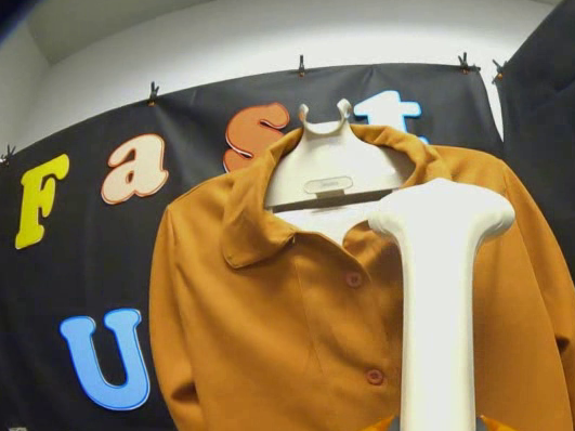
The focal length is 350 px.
Operator: Depth to the brown button-up shirt seen at column 281, row 329, please. Give it in cm.
Robot: 30.4
Operator: Which is nearer to us in this shot, the point at column 177, row 106 or the steamer wand seen at column 439, row 341?
Robot: steamer wand seen at column 439, row 341
Operator: Let me know the depth of the point at column 418, row 406. Give it in cm.
Robot: 10.0
Operator: From where this photo was taken, how far away is the point at column 188, row 278 in cm?
Robot: 34.9
Operator: please estimate depth for the point at column 549, row 194
Give it in cm.
Robot: 75.3
Operator: How far is the point at column 233, row 134 away from the steamer wand seen at column 439, row 341 in cm?
Robot: 102.3
Operator: The point at column 413, row 389 and the point at column 233, row 134: which one is nearer to the camera?
Robot: point at column 413, row 389
